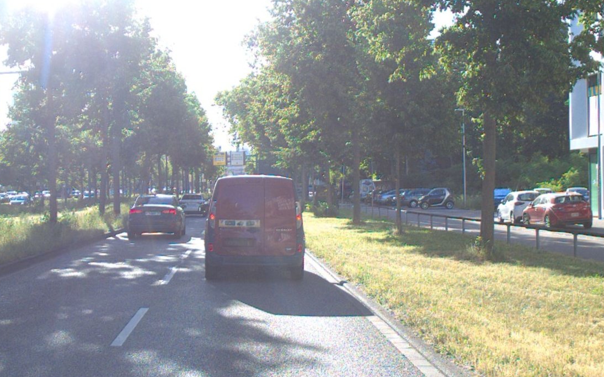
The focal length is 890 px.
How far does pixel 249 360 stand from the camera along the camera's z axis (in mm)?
8136

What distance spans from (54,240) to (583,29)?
13383 millimetres

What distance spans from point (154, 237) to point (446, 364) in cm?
2152

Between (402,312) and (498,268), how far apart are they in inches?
223

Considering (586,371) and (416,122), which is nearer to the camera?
(586,371)

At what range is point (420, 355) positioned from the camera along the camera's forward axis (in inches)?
333

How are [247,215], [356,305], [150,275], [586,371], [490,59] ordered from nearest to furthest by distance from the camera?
[586,371], [356,305], [247,215], [150,275], [490,59]

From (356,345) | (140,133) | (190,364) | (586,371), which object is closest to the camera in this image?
(586,371)

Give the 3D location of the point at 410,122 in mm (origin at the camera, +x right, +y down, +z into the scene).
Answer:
(3334, -1952, 27718)

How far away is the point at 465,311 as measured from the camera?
34.6 feet

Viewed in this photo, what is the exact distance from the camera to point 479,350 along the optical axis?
7965 millimetres

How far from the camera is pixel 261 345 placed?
8.81 metres

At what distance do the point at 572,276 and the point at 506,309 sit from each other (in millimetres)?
4012

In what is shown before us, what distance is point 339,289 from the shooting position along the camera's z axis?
45.8 feet

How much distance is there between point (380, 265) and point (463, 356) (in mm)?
8528

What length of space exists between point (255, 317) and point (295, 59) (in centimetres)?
2540

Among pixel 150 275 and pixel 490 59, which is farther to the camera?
pixel 490 59

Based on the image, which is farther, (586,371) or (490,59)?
(490,59)

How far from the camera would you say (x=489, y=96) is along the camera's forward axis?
17.3 metres

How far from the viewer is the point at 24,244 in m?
19.4

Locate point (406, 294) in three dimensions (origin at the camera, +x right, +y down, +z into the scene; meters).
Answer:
(1.45, 1.39, 12.40)

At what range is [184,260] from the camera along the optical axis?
767 inches

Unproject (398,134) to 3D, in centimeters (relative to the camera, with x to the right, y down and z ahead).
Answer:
(300, -159, 2782)
